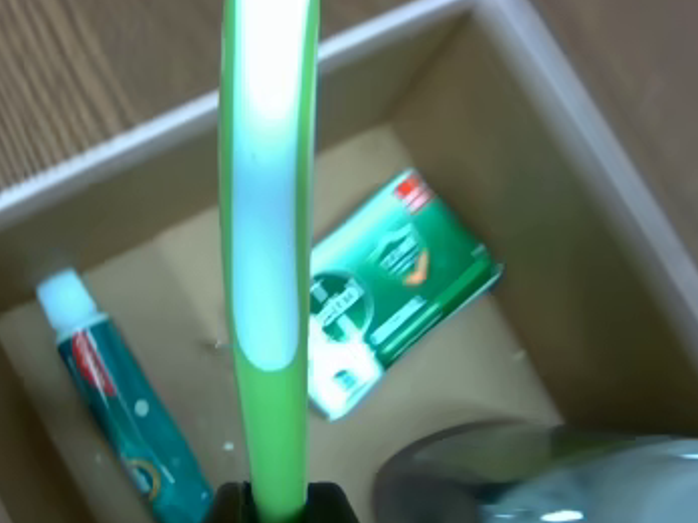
Input: Can you tell if point (x=511, y=232) is more than 10 cm away from the camera?
Output: Yes
Input: Does the camera see point (x=570, y=411) from a shorter distance than point (x=616, y=387)?
Output: No
Input: How much distance separates the camera from point (x=206, y=224)? Round it.
Output: 26 cm
Input: Given 50 cm, is point (x=359, y=15) nearer the camera than that?
Output: Yes
